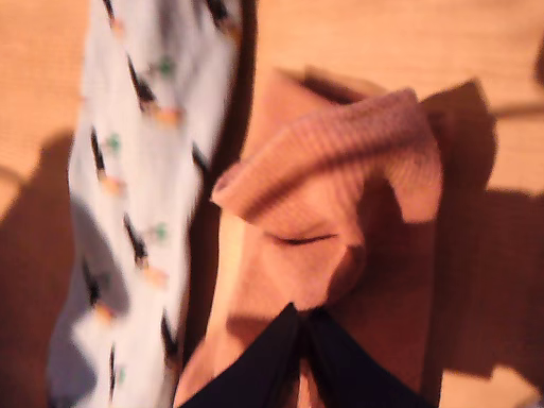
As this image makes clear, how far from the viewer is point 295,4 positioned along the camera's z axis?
0.626 ft

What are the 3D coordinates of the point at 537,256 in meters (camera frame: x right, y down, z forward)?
(0.089, 0.018, 0.158)

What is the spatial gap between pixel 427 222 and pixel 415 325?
37 mm

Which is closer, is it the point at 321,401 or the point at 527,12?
the point at 321,401

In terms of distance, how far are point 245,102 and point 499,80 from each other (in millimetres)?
97

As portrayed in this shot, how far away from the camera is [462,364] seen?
16.8 cm

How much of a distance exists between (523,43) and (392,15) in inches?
1.80

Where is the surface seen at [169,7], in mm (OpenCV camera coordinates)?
(-37, -70, 178)

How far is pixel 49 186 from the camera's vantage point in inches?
9.64

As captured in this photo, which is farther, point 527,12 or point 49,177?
point 49,177

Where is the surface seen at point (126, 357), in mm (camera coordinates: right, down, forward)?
(-62, 66, 209)

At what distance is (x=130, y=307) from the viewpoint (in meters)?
0.208

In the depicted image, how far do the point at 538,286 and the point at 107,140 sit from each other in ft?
0.567

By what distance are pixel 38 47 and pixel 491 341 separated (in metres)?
0.242

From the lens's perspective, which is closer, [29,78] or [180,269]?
[180,269]

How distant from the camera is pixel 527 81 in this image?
0.158m

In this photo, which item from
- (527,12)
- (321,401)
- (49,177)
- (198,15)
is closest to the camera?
(321,401)

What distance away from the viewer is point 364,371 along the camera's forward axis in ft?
0.296

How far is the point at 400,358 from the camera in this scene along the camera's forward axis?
163mm

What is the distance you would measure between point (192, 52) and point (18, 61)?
0.390 ft

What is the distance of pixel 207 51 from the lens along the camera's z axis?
18.6cm

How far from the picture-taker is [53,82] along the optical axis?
0.242m

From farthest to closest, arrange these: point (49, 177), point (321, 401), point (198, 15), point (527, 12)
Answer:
point (49, 177) > point (198, 15) > point (527, 12) > point (321, 401)
